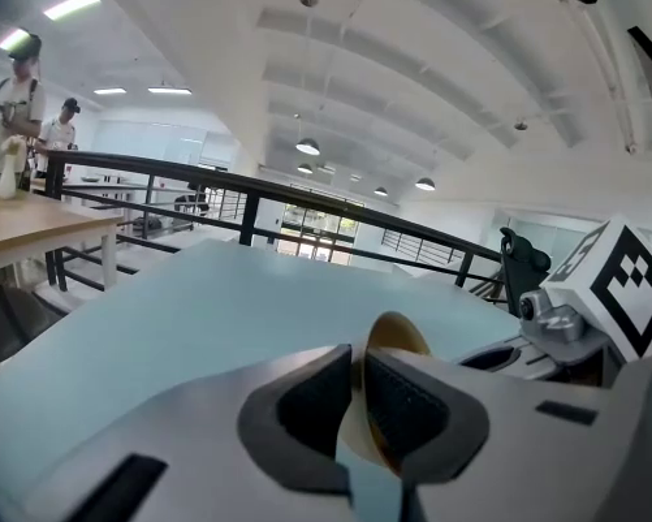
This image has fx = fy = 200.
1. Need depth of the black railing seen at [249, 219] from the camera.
About 89.5 cm
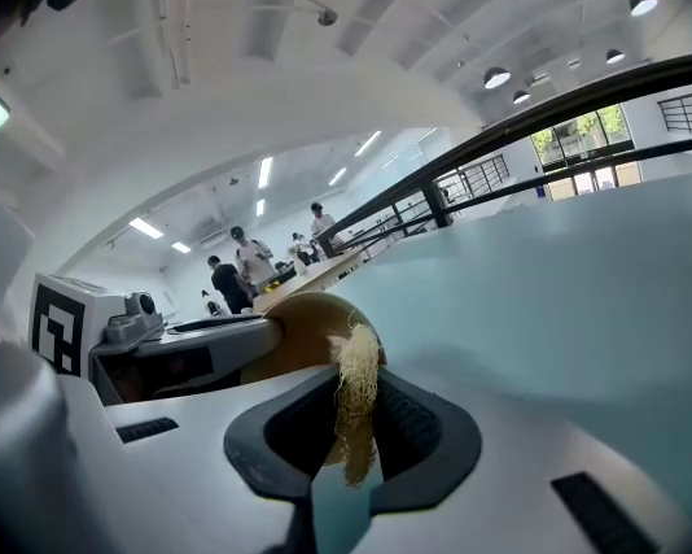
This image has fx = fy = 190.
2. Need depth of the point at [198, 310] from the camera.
About 508.3 cm
